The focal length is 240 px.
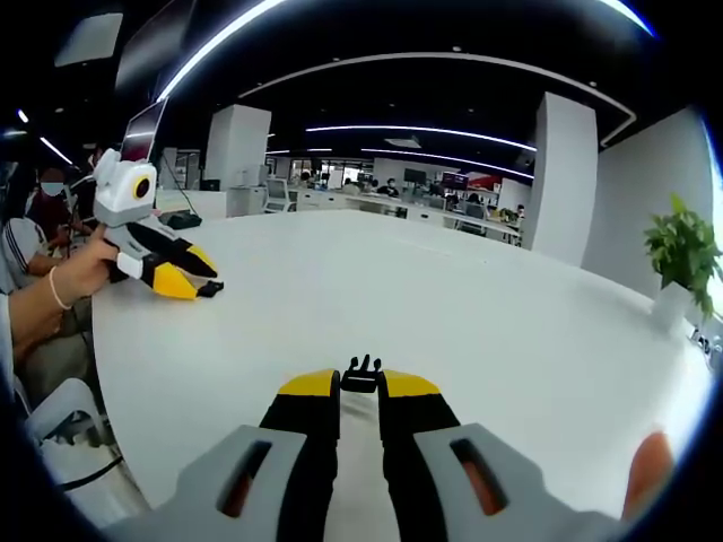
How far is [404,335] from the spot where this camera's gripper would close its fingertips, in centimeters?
8.8

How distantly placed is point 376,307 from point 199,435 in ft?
0.676

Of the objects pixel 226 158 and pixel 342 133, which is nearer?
pixel 226 158

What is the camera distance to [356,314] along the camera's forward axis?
9.21 inches

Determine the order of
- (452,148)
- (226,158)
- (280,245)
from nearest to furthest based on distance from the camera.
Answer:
(280,245) < (226,158) < (452,148)

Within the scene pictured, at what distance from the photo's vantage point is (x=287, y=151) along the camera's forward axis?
4.902 metres

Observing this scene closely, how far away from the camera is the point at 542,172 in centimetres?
227.6

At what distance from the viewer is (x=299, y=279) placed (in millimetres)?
291

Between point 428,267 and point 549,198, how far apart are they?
10.159 feet

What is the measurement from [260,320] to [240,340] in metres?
0.034

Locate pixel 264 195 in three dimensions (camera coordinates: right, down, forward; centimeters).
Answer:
(-142.0, -105.7, 318.1)

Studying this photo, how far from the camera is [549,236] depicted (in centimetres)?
233.6

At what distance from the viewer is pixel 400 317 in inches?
9.36

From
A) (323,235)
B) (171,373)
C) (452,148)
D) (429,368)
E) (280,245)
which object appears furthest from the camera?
(452,148)

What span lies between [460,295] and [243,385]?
0.939 feet

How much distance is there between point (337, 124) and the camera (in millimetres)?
4354

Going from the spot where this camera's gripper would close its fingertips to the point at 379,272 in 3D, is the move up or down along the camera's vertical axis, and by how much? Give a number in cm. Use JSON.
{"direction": "up", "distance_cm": 4.8}

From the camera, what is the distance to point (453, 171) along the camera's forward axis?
4.656 metres

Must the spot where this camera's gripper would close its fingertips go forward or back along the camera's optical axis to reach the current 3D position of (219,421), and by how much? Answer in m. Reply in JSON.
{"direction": "back", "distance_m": 0.031}

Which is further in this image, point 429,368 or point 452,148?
point 452,148

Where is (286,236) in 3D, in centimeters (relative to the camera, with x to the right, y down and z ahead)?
(-15.4, -6.4, 46.9)

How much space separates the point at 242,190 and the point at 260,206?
1.909ft

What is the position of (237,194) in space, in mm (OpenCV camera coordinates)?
(-2126, -1254, 3552)

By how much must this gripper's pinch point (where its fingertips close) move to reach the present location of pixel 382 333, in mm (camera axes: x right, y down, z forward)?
(8, 5, 82)

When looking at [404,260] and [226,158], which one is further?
[226,158]

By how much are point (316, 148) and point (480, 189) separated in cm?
376.9

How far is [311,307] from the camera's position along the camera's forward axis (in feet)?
0.770
